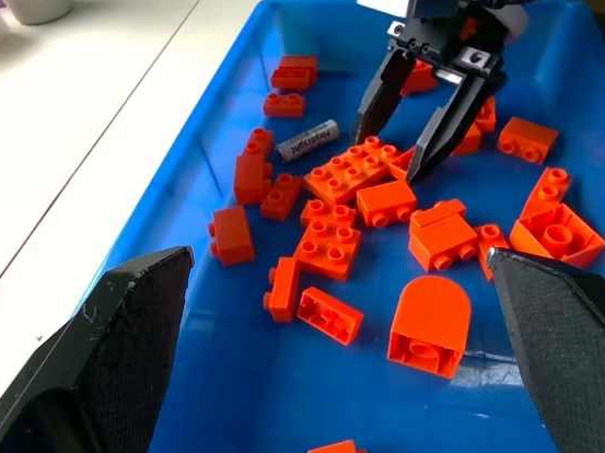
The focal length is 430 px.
Distance (the point at (53, 90), the orange toy bricks at pixel (330, 243)) = 0.306 meters
